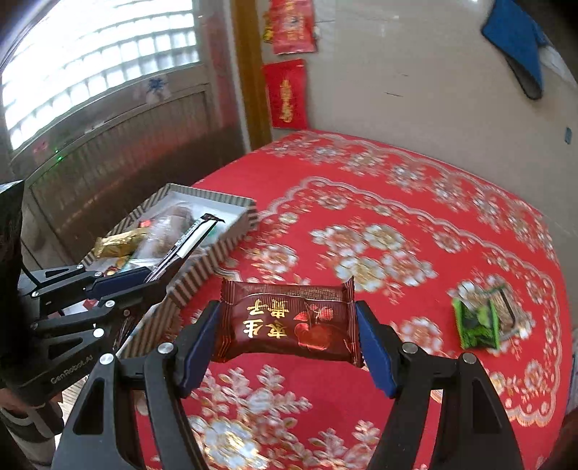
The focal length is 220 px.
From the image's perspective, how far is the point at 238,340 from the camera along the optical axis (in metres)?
0.097

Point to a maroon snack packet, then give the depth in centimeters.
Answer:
[289, 322], 10.0 centimeters

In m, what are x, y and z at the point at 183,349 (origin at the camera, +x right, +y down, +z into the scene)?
(-0.040, 0.040, 0.072)

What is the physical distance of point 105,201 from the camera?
448mm

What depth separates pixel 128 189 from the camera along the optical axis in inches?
19.58

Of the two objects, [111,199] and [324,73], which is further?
[324,73]

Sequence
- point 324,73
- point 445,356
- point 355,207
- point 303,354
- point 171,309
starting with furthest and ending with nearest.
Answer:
point 324,73
point 355,207
point 171,309
point 445,356
point 303,354

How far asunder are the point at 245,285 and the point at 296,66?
2.412ft

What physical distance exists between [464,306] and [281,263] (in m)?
0.229

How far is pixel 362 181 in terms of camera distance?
0.403 m

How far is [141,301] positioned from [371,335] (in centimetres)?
14.4

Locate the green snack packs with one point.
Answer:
(480,318)

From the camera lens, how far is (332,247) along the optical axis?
0.288m

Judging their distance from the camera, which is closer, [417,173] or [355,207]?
[355,207]

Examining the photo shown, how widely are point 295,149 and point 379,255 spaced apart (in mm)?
394

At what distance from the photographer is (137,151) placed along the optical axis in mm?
475

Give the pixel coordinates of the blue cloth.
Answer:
(516, 43)

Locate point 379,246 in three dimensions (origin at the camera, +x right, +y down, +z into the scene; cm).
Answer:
(12.5, 0.3, 28.1)

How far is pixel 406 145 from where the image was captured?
52.7 centimetres

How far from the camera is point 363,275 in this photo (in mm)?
251
